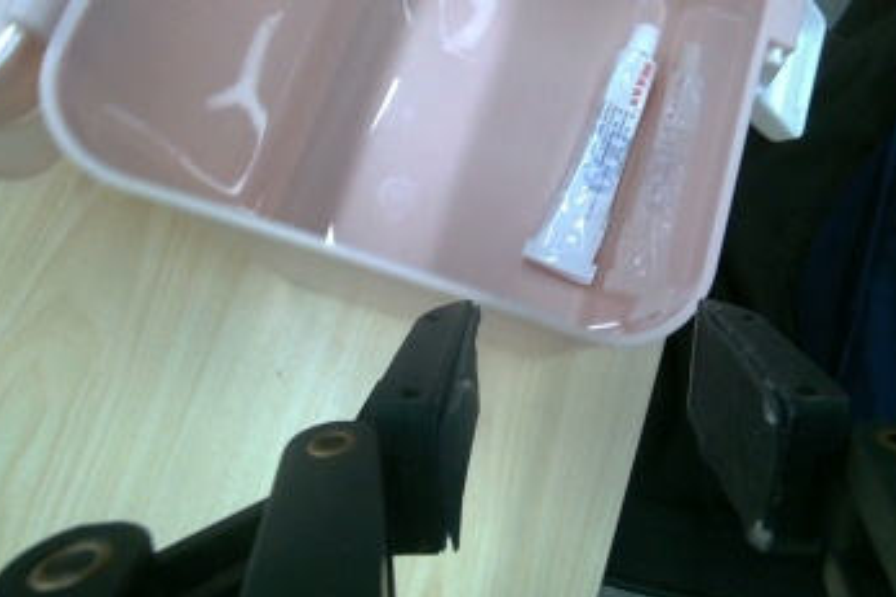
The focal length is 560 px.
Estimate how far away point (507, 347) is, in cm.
25.7
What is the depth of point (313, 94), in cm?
25.4
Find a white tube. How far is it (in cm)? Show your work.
Location: (595, 161)
Endpoints: (555, 269), (654, 70)
Apparent size = √((654 − 555)² + (269 − 70)²) = 222 px
True size ≈ 10.7 cm
Depth = focal length × true size ÷ apparent size = 560 × 10.7 ÷ 222 = 27.0 cm
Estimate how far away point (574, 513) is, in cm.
25.4
